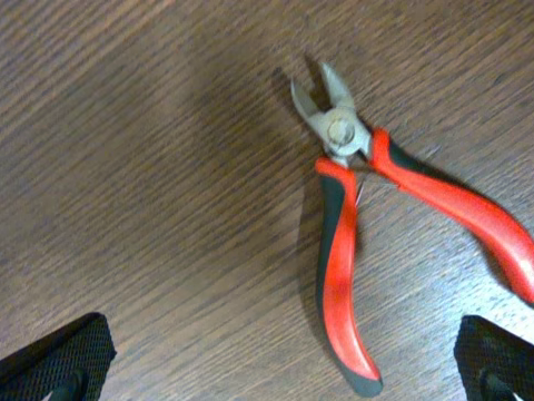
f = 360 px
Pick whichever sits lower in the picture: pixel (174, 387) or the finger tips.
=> pixel (174, 387)
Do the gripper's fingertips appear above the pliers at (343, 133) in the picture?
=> no
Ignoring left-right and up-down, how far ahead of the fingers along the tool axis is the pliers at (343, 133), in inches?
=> approx. 1.5 in
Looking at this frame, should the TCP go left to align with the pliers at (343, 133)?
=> no
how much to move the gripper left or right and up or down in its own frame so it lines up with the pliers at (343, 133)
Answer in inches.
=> 0.8 in to the right, then 1.7 in up
